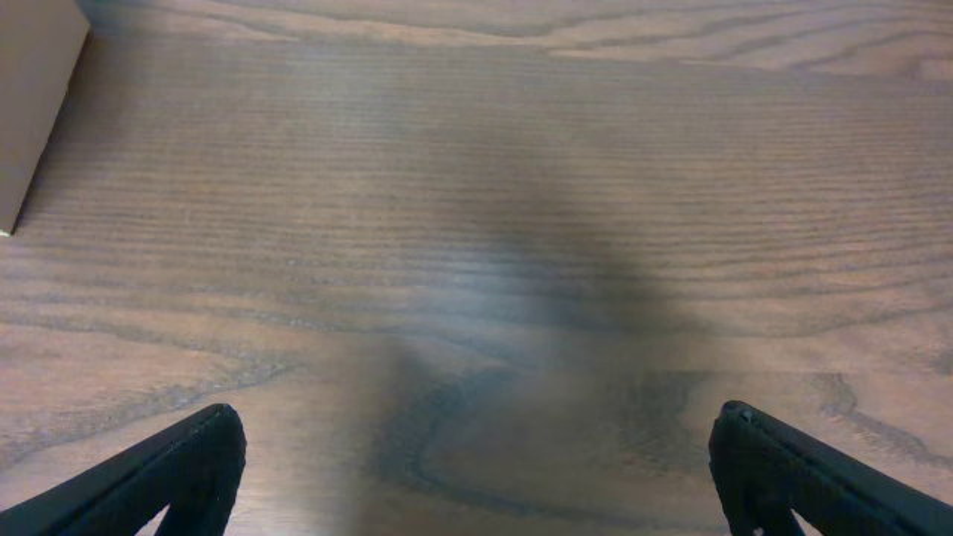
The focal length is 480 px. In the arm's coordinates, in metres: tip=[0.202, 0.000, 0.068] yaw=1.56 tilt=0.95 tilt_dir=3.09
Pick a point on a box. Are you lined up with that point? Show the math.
Box: pixel (45, 24)
Where the gripper would land if lowered vertically: (456, 485)
Error right in the picture ≈ -0.196 m
Error up in the picture ≈ 0.187 m
Picture right, in the arm's axes = (cos(yaw), sin(yaw)) = (cos(1.56), sin(1.56)) = (0.011, 1.000)
Picture up, in the arm's axes = (-sin(yaw), cos(yaw)) = (-1.000, 0.011)
Move = error right × picture right + error up × picture up = -0.196 × (0.011, 1.000) + 0.187 × (-1.000, 0.011) = (-0.189, -0.194) m
New position = tip + move = (0.202, 0.000) + (-0.189, -0.194) = (0.013, -0.194) m
Distance to move = √((-0.189)² + (-0.194)²) = 0.271 m
Lined up (within 0.02 m)? 0.271 ≥ 0.02, so no
